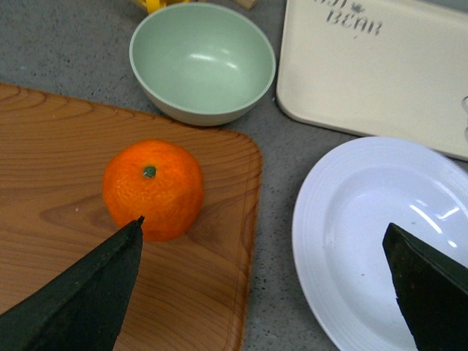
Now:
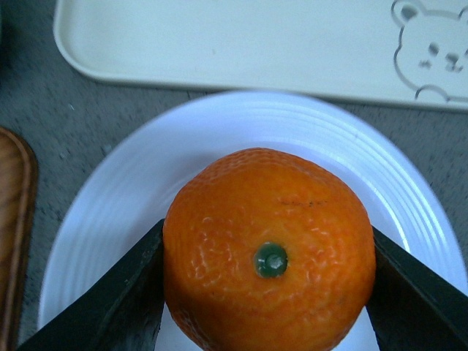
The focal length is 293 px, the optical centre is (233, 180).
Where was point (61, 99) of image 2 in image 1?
[272, 126]
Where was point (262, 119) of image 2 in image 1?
[395, 154]
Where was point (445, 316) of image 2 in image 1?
on the gripper
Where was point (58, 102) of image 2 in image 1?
[271, 127]
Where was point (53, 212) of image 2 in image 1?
[269, 188]
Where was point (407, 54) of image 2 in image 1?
out of view
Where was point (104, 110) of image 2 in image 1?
[295, 136]
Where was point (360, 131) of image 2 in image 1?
[453, 170]
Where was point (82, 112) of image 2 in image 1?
[283, 135]
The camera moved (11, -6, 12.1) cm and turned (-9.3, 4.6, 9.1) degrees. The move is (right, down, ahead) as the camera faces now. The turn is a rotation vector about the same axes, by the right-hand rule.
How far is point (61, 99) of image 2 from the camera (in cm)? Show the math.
Match in image 1: (272, 126)
Lens distortion: small
With the camera's turn undone = (272, 126) rotated by (9.3, -4.6, -9.1) degrees = (236, 72)
Shift in x = 236 - 61 = 175 px
Pixels from centre = 236 - 233 = 3 px
Depth = (focal length * move right - pixels from centre * move ahead) / shift = (293 * 11 - 3 * 12.1) / 175 = (3223 - 36.3) / 175 = 3186.7 / 175 = 18.2 cm
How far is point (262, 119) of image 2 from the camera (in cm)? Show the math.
Match in image 1: (395, 154)
Lens distortion: small
With the camera's turn undone = (395, 154) rotated by (9.3, -4.6, -9.1) degrees = (361, 83)
Shift in x = 361 - 262 = 99 px
Pixels from centre = 361 - 233 = 128 px
Depth = (focal length * move right - pixels from centre * move ahead) / shift = (293 * 11 - 128 * 12.1) / 99 = (3223 - 1548.8) / 99 = 1674.2 / 99 = 16.9 cm
